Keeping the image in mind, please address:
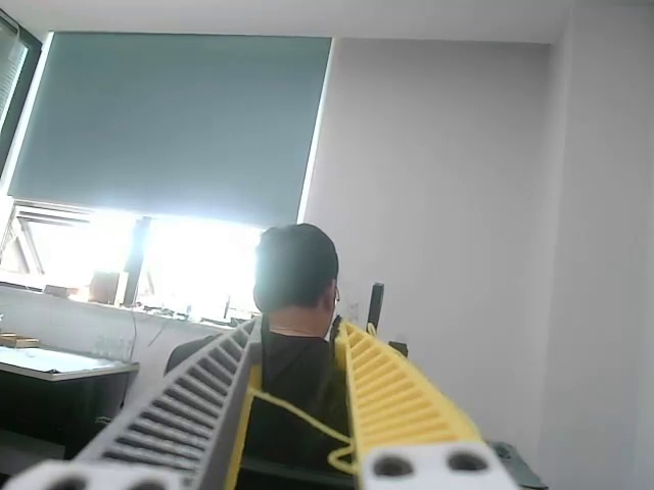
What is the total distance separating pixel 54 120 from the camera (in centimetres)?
248.5

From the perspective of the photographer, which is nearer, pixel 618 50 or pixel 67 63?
pixel 618 50

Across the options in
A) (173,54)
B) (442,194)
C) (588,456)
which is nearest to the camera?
(588,456)

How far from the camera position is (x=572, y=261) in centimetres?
153.4

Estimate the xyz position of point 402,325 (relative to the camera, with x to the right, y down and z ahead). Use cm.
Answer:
(33.5, 32.9, 177.2)

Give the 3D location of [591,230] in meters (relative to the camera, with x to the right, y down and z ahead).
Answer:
(0.915, -0.030, 1.542)

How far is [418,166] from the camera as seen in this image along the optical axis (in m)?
1.907

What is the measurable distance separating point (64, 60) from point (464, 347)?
252.4 cm

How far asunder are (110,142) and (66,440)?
138.9 centimetres

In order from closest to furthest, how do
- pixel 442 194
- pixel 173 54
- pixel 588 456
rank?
1. pixel 588 456
2. pixel 442 194
3. pixel 173 54

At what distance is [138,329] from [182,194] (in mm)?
657

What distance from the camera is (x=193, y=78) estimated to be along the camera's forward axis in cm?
232.5

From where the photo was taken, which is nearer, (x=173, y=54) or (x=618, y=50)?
(x=618, y=50)

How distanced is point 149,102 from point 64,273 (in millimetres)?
957

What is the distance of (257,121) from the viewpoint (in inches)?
85.61

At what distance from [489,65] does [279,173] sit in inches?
39.12

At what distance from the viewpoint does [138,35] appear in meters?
2.478

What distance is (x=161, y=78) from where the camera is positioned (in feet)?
7.787

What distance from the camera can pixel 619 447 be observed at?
137.4 centimetres

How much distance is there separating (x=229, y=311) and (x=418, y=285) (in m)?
0.855

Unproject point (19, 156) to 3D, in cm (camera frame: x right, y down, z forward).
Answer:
(-157.6, -44.2, 249.2)

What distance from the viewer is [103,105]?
7.958 ft
